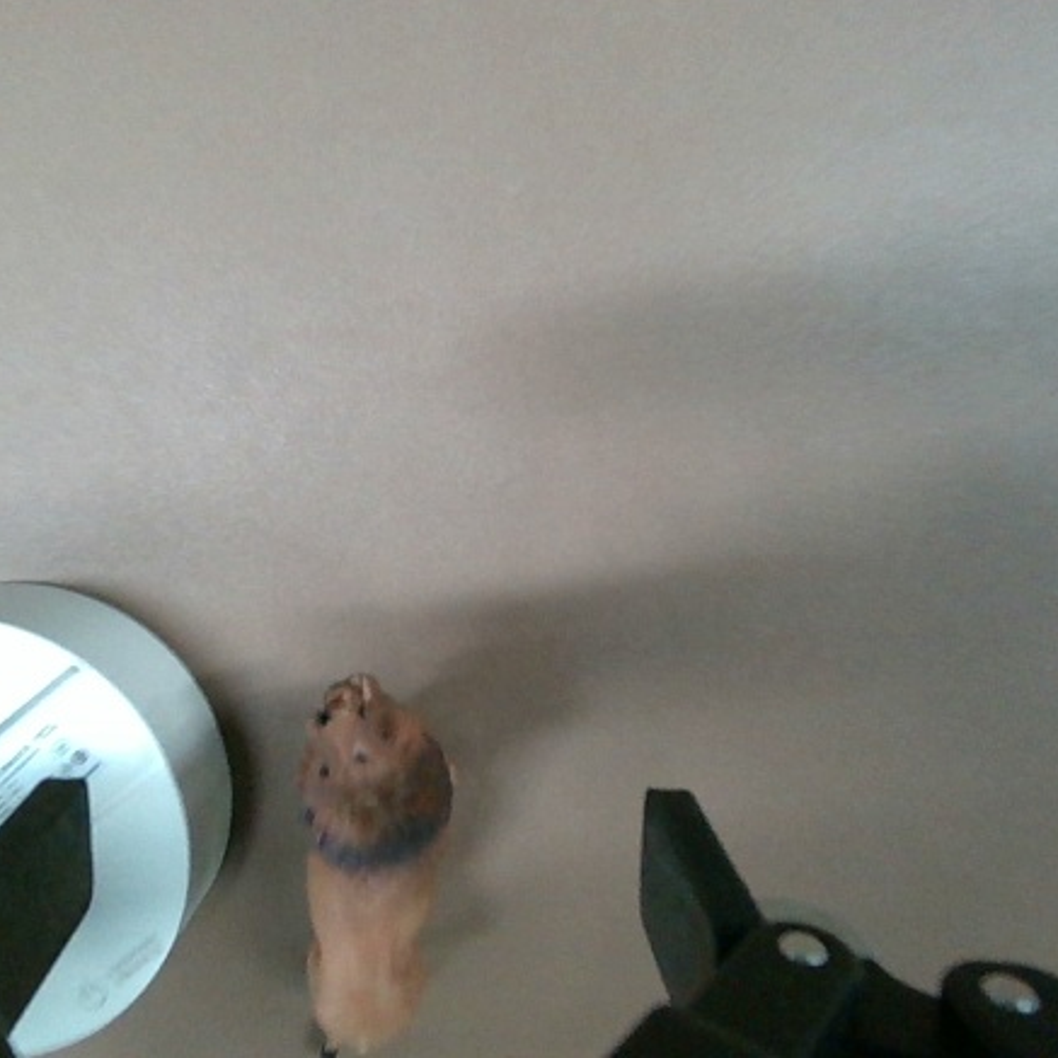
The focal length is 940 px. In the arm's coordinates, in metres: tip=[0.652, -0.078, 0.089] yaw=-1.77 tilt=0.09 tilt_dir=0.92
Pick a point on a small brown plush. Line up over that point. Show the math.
Small brown plush: pixel (374, 778)
Spot straight below the gripper: (384, 791)
Offset right in the picture ≈ -0.002 m
Offset up in the picture ≈ 0.003 m
Picture right, in the arm's axes = (cos(yaw), sin(yaw)) = (cos(-1.77), sin(-1.77)) = (-0.198, -0.980)
Picture up, in the arm's axes = (-sin(yaw), cos(yaw)) = (0.980, -0.198)
Move = offset right · picture right + offset up · picture up = -0.002 · (-0.198, -0.980) + 0.003 · (0.980, -0.198) = (0.003, 0.001) m
Goal = tip + move = (0.652, -0.078) + (0.003, 0.001) = (0.655, -0.077) m
Distance to move = √(0.003² + 0.001²) = 0.003 m
Lined up before the move (within 0.02 m)? 0.003 < 0.02, so yes
